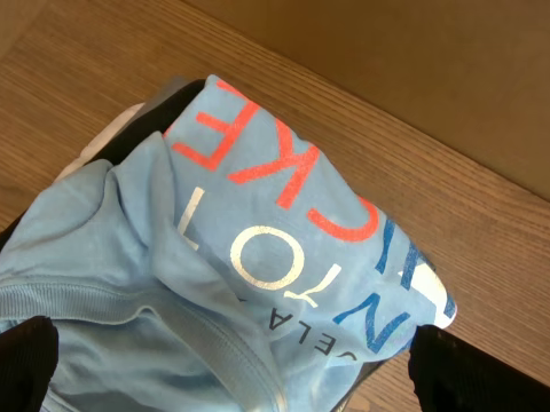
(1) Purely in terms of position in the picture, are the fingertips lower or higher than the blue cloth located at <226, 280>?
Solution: Lower.
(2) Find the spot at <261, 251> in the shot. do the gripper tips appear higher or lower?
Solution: Lower.
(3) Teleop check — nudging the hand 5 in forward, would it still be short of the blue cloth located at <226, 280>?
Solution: No.
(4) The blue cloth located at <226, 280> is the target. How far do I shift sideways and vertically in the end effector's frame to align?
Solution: Left 0.2 in / down 2.0 in.
